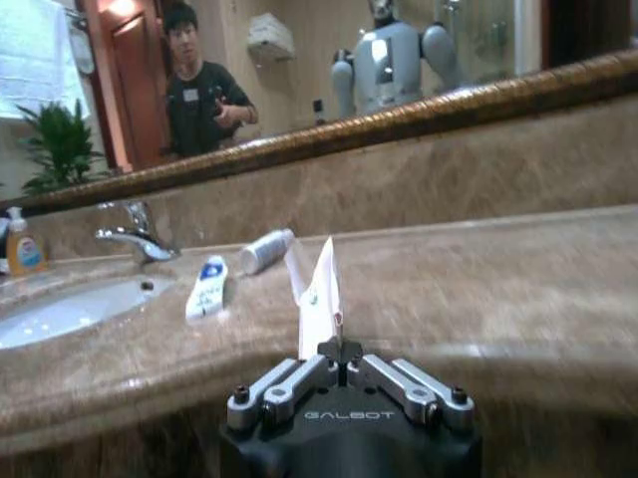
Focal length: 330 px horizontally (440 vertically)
[request] How big is the depth gap between the spot at column 390, row 25 and the spot at column 582, row 422 in centimeters?
[reply] The range offset of the spot at column 390, row 25 beyond the spot at column 582, row 422 is 116.5 cm.
[request] How do the spot at column 386, row 73 and the spot at column 451, row 227 compare, which is closer to the camera?
[reply] Between the spot at column 451, row 227 and the spot at column 386, row 73, the nearer to the camera turns out to be the spot at column 451, row 227.
[request] Find the depth of the spot at column 559, row 202. In centimeters, please.
[reply] The depth of the spot at column 559, row 202 is 54.7 cm.
[request] What is the distance between the spot at column 390, row 25 and the spot at column 386, row 73, measured point to point in centimeters?
[reply] Measured in 3D, the distance from the spot at column 390, row 25 to the spot at column 386, row 73 is 15.8 cm.
[request] Let me know the depth of the spot at column 619, row 164. In centimeters, please.
[reply] From the look of it, the spot at column 619, row 164 is 51.0 cm from the camera.
[request] Work out how far the spot at column 79, row 246 is from the camera's viewpoint. In centimeters, please.
[reply] The spot at column 79, row 246 has a depth from the camera of 106.5 cm.
[request] I'd like to know the distance between the spot at column 582, row 422 and the spot at column 619, row 164. In centimeters, please.
[reply] The spot at column 582, row 422 and the spot at column 619, row 164 sit about 45.0 cm from each other.
